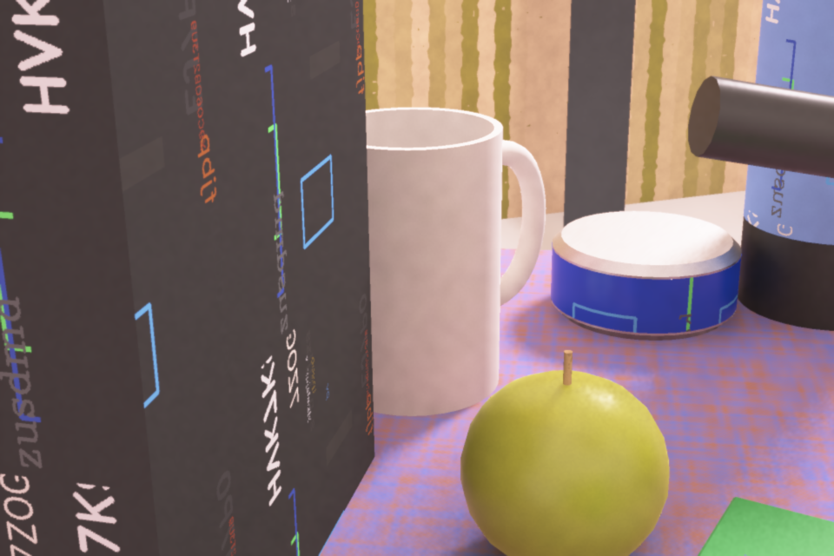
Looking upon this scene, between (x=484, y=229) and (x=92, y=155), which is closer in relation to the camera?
(x=92, y=155)

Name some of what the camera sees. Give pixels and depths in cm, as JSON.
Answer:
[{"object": "mug", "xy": [442, 254], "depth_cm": 42.8}]

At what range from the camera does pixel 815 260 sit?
51.4 cm

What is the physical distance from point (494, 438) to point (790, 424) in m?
0.16

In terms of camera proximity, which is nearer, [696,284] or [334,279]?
[334,279]

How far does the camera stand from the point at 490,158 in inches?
16.94

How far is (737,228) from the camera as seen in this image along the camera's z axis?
3406 millimetres

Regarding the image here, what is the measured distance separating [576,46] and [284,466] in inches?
103.28

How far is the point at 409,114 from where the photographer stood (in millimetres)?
476

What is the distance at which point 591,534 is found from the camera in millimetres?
326

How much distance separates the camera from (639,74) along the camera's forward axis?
3.51 metres

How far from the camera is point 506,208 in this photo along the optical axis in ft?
11.51

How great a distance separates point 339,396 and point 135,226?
0.505ft

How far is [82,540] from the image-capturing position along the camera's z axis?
25.1 cm

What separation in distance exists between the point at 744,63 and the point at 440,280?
3397mm

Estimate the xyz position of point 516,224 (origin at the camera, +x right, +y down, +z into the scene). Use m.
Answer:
(0.292, -0.157, 3.465)

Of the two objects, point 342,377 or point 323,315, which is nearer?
point 323,315

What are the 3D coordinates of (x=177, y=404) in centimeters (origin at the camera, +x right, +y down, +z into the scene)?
(-5.1, 2.7, 25.1)
